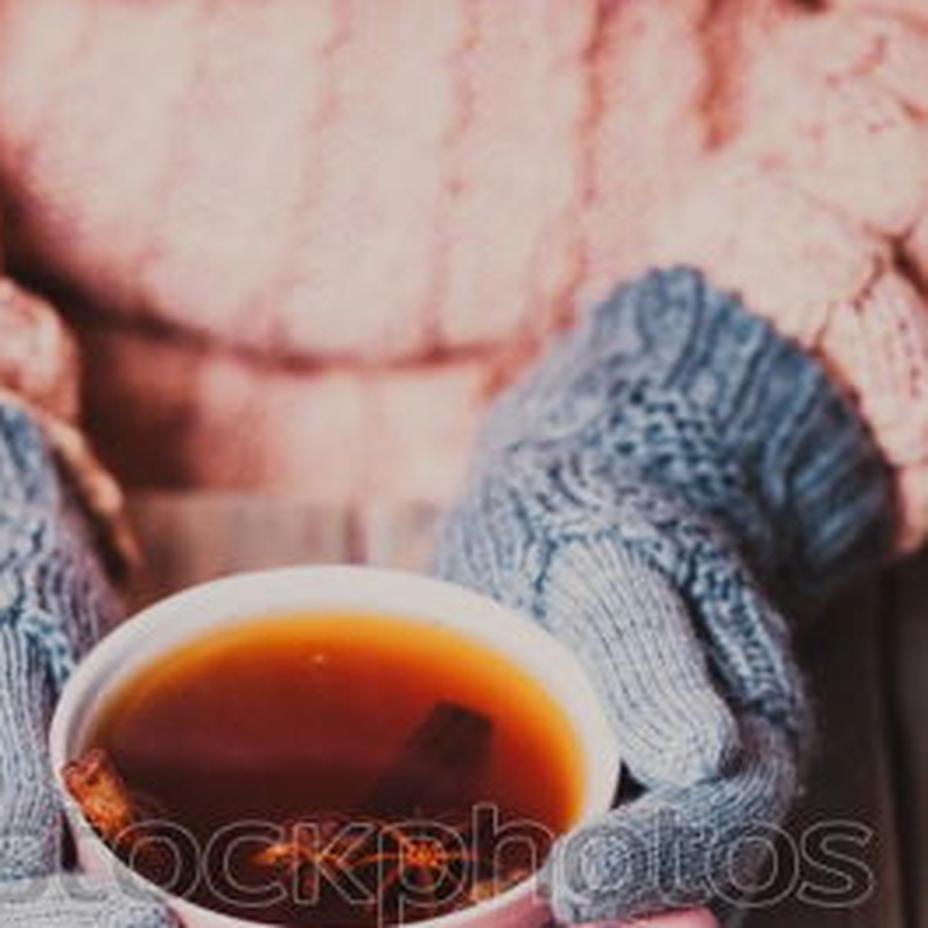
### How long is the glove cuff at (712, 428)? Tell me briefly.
86 millimetres, roughly.

